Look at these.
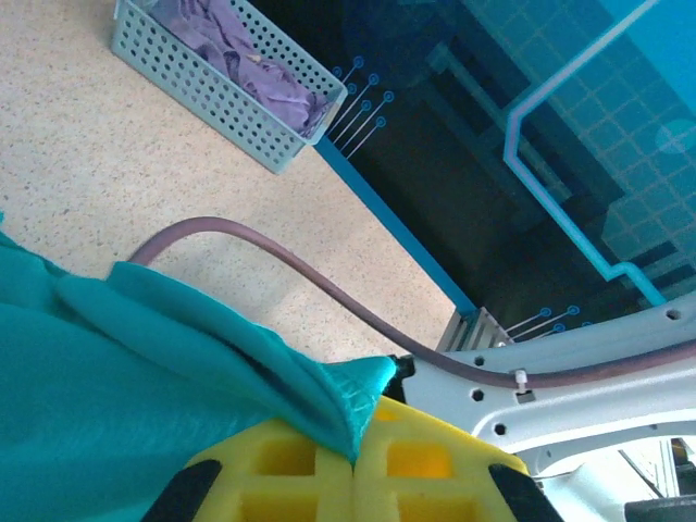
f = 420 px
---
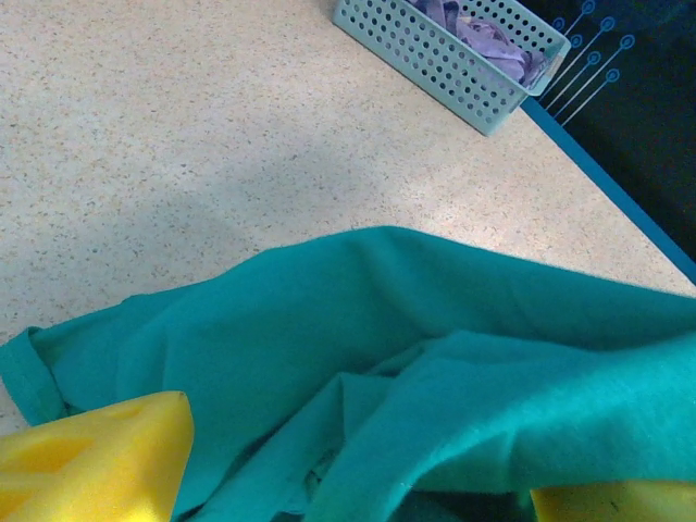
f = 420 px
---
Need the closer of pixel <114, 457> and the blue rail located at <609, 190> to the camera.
pixel <114, 457>
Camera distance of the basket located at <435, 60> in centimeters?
approximately 53 cm
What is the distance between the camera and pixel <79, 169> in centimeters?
approximately 34 cm
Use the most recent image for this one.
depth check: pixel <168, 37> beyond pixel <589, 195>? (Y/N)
N
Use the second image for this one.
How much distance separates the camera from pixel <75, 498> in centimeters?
approximately 6 cm
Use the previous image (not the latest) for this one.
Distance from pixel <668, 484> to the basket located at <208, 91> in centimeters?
approximately 112 cm
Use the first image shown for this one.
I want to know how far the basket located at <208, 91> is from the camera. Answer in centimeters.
approximately 54 cm
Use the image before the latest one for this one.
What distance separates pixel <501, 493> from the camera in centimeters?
approximately 6 cm
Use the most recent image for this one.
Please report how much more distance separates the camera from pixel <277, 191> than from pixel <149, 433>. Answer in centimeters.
approximately 33 cm
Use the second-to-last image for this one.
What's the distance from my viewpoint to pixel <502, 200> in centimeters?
approximately 67 cm
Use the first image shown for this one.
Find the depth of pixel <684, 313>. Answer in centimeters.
approximately 21 cm
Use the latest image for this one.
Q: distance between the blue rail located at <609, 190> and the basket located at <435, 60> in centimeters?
approximately 32 cm
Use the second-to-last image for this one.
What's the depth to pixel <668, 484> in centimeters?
approximately 85 cm
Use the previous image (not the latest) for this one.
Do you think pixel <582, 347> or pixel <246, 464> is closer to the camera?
pixel <246, 464>
